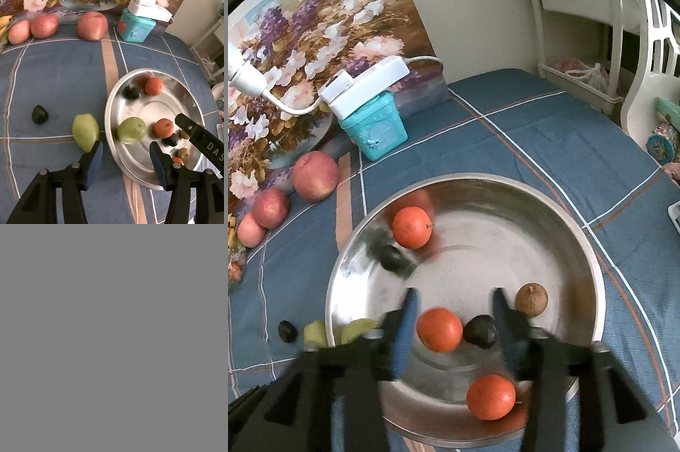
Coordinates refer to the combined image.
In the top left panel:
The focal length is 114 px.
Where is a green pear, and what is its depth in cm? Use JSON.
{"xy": [132, 130], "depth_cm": 14.6}
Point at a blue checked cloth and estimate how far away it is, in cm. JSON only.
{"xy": [58, 79], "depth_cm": 17.1}
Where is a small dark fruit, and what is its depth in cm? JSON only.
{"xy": [39, 114], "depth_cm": 13.1}
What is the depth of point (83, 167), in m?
0.07
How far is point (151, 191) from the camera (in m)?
0.17
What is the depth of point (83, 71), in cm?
19.1
